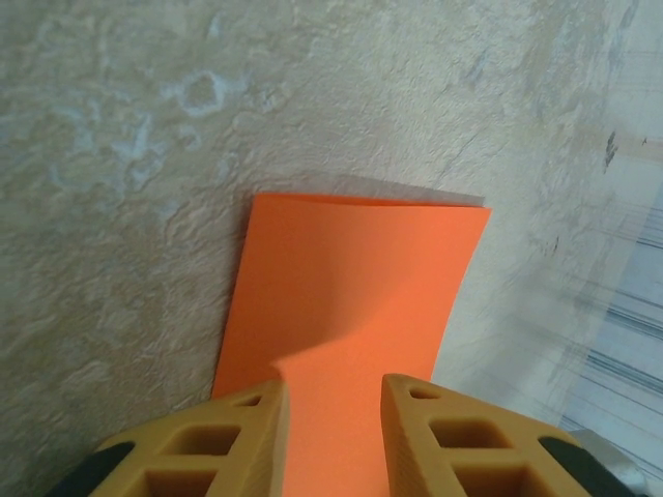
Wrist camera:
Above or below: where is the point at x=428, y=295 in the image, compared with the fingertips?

Above.

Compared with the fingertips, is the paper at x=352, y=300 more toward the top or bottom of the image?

Top.

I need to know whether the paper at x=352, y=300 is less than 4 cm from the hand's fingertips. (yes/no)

Yes.

